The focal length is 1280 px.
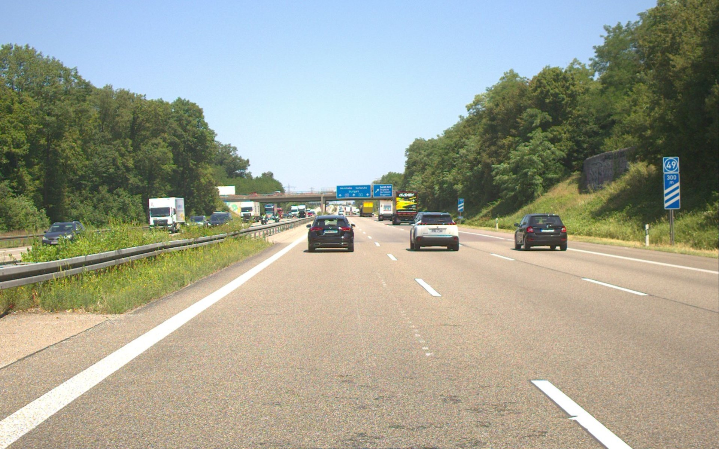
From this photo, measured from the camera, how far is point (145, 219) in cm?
3262

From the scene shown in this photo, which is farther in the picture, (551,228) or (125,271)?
(551,228)

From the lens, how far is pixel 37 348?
46.5 ft

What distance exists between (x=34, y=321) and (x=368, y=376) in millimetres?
7488

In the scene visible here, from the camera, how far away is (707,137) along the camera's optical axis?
2677 inches

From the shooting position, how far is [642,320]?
59.2 ft

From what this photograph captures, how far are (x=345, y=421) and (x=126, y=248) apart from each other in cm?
1863

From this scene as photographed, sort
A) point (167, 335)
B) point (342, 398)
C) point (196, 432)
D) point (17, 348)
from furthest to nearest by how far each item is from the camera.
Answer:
point (167, 335) > point (17, 348) > point (342, 398) > point (196, 432)

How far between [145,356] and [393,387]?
3619mm

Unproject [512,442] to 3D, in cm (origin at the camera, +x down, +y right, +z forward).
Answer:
(146, 102, 845)

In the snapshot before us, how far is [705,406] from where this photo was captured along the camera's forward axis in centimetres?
1009

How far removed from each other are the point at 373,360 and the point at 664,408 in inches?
150

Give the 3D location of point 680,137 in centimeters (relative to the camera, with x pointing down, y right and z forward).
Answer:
(-442, 1758, 6961)

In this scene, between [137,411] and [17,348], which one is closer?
[137,411]

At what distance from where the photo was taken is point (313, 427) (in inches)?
353

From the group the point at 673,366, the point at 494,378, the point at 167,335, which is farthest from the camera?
the point at 167,335

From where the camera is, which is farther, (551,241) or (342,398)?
(551,241)

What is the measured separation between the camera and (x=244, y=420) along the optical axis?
9.38m

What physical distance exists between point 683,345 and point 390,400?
5512 mm

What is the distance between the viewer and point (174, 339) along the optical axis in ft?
49.8

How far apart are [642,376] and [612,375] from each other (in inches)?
11.0

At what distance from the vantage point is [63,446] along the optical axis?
27.2 feet

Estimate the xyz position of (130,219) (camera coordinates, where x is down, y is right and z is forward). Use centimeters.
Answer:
(-3, -555, 3144)
